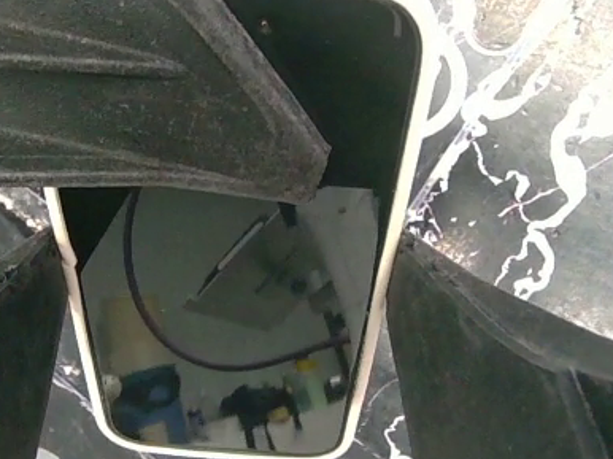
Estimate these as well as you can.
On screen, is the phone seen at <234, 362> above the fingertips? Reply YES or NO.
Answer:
NO
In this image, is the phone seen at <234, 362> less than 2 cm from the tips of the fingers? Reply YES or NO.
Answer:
NO
